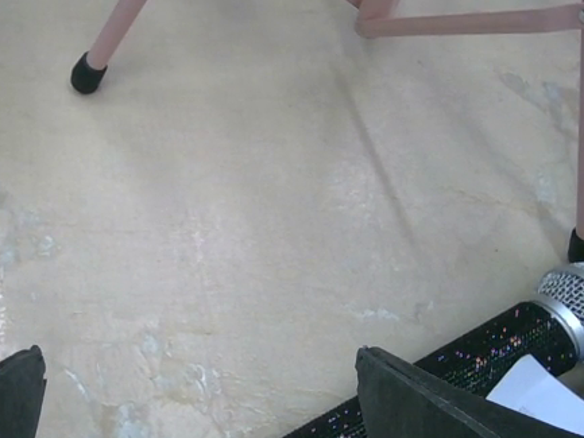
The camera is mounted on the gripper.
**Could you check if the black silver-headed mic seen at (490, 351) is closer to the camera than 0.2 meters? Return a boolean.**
false

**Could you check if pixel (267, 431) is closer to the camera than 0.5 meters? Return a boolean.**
true

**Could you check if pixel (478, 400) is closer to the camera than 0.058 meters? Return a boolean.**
false

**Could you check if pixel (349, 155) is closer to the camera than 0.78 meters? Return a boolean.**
true

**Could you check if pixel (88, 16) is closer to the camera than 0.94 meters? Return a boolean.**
true

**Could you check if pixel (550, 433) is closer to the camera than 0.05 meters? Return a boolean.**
false

